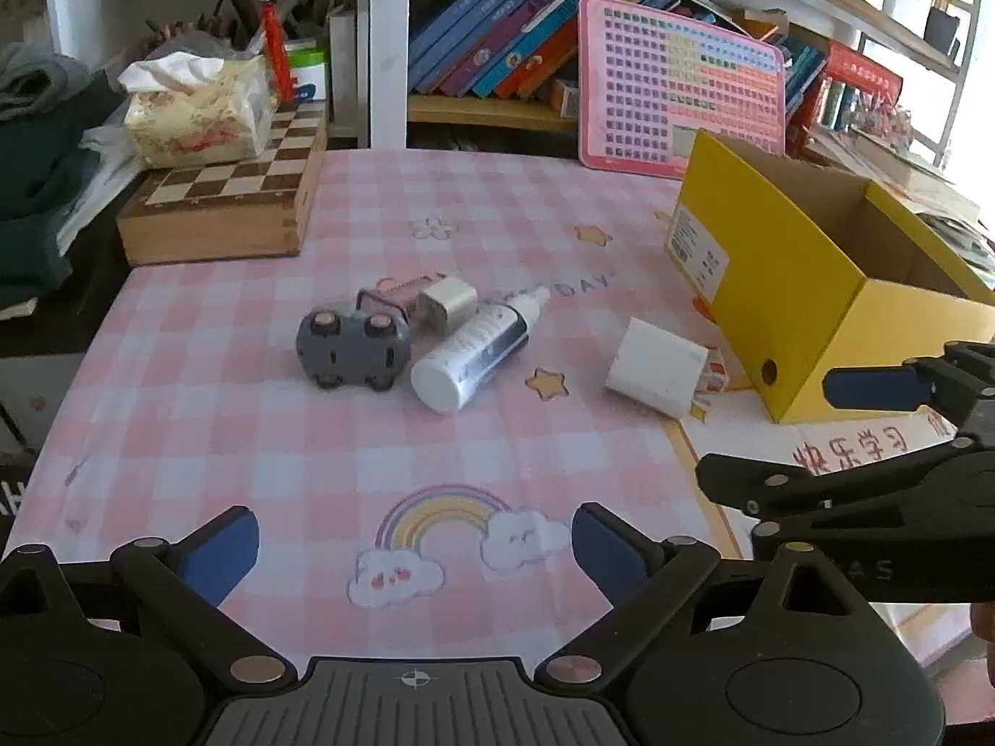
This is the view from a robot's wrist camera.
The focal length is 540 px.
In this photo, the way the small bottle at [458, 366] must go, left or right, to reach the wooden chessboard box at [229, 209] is left.
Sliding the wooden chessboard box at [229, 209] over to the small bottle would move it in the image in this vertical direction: down.
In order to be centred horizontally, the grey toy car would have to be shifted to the right.
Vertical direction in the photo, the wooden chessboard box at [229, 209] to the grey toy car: down.
